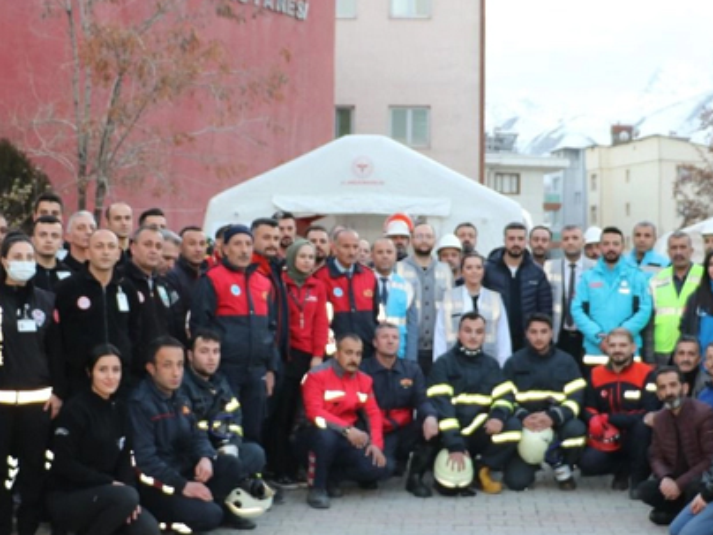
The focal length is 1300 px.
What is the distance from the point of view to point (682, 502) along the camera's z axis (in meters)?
9.56

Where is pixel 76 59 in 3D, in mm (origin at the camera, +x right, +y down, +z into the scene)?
(-3734, -2778, 17480)

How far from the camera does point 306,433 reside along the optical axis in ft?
35.3

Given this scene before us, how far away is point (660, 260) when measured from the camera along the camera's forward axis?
12.6m

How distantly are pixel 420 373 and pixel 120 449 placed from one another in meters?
3.59

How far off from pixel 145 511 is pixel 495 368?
4104 mm

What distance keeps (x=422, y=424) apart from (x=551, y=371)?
136cm

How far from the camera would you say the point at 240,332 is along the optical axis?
1029 centimetres

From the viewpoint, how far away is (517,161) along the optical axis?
233ft

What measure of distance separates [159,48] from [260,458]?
10.2 m

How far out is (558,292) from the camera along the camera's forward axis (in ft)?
42.3

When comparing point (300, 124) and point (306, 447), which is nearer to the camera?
point (306, 447)

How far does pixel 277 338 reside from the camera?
36.1 feet

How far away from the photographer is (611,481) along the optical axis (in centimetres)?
1156

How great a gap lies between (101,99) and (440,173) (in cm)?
635

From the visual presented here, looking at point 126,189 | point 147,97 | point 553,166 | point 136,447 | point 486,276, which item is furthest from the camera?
point 553,166

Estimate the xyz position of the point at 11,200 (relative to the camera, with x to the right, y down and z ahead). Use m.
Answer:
(-4.44, -0.86, 16.79)

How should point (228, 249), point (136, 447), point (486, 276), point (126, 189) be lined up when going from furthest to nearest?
point (126, 189)
point (486, 276)
point (228, 249)
point (136, 447)

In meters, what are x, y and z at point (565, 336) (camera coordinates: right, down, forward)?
(2.07, 0.68, 12.80)

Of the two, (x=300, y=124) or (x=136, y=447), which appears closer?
(x=136, y=447)

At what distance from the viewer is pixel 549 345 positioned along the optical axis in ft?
37.9

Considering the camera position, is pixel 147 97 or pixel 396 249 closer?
pixel 396 249

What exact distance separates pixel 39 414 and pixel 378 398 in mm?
3505
